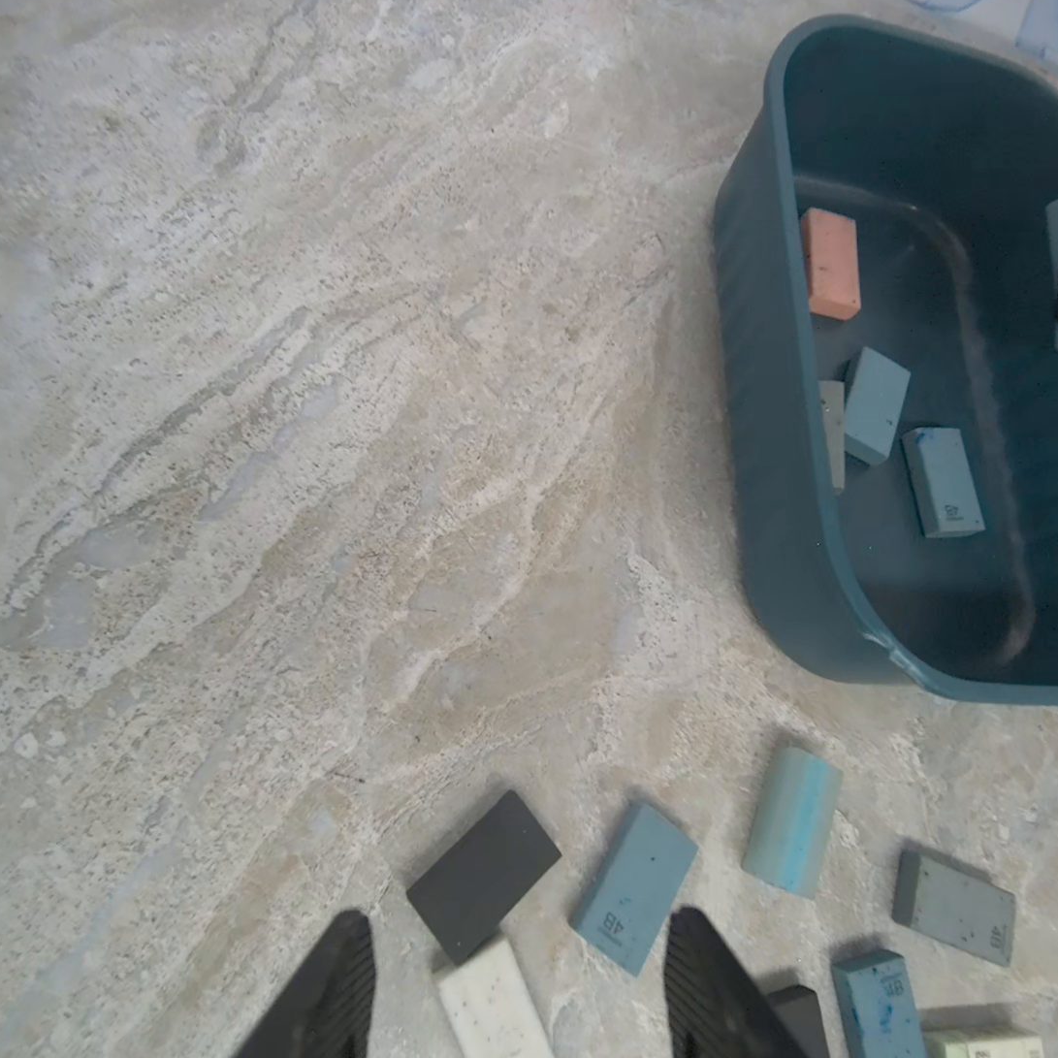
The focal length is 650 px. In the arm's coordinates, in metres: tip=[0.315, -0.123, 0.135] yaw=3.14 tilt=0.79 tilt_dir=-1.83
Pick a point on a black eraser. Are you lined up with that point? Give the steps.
Black eraser: pixel (495, 862)
Where the gripper would land if lowered vertically: (430, 843)
Error right in the image ≈ 0.019 m
Error up in the image ≈ -0.005 m
Image right, in the arm's axes = (cos(yaw), sin(yaw)) = (cos(3.14), sin(3.14)) = (-1.000, 0.002)
Image up, in the arm's axes = (-sin(yaw), cos(yaw)) = (-0.002, -1.000)
Move = error right × image right + error up × image up = 0.019 × (-1.000, 0.002) + (-0.005) × (-0.002, -1.000) = (-0.019, 0.005) m
Target = tip + move = (0.315, -0.123) + (-0.019, 0.005) = (0.296, -0.118) m
Distance to move = √((-0.019)² + 0.005²) = 0.01965 m
Lined up (within 0.02 m)? 0.01965 < 0.02, so yes
